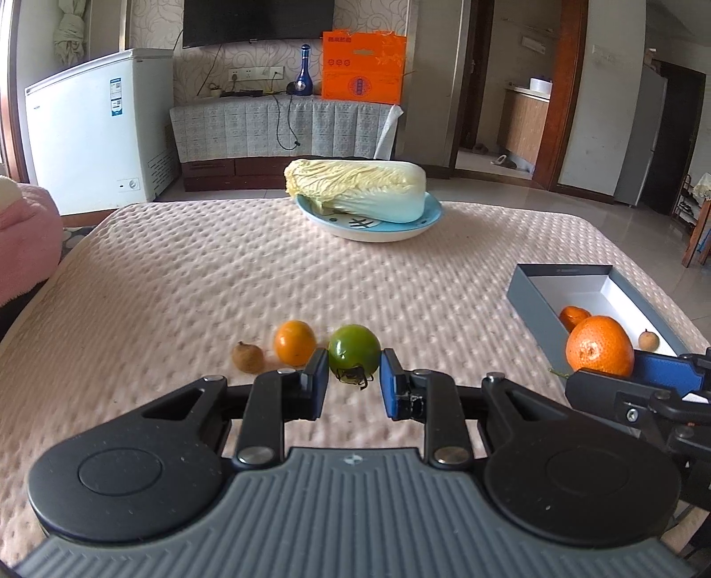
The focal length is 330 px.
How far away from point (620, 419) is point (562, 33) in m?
2.974

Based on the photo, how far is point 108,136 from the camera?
1.214 meters

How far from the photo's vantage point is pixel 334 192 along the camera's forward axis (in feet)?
1.396

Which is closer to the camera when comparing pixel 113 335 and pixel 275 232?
pixel 113 335

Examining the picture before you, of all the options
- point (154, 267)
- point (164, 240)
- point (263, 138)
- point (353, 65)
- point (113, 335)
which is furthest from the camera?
point (263, 138)

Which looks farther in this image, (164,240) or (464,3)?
(464,3)

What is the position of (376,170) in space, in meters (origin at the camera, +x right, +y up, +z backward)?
(0.029, 0.142, -0.418)

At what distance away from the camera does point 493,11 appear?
2345mm

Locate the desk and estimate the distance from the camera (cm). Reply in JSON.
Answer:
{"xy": [177, 276], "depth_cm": 33.1}

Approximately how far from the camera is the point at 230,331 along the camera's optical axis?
275 mm

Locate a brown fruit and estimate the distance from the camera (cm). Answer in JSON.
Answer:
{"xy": [248, 357], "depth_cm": 23.3}

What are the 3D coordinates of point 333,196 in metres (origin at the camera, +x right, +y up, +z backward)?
(-0.027, 0.109, -0.428)

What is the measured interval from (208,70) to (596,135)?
2.979 meters

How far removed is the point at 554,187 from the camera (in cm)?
234.1

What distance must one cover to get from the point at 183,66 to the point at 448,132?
1794 millimetres

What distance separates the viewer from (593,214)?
2111 mm

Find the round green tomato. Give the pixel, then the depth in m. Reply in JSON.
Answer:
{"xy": [354, 352], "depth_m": 0.151}

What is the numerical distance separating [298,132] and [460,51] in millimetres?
1191

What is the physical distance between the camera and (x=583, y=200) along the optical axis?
2368 millimetres

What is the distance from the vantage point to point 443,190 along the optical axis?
80.56 inches
